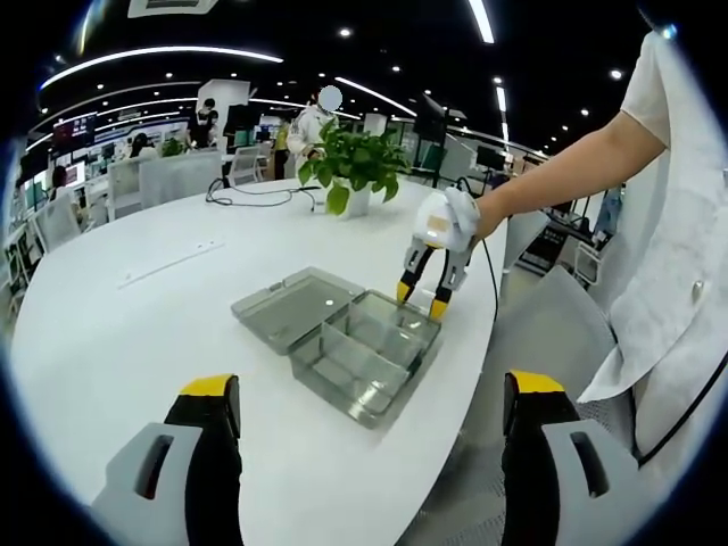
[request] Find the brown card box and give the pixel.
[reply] can't see any brown card box
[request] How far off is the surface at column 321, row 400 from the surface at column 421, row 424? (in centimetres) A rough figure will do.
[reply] ~11 cm
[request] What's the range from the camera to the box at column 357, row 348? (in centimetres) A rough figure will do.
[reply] ~24 cm
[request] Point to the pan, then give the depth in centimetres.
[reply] not in this picture
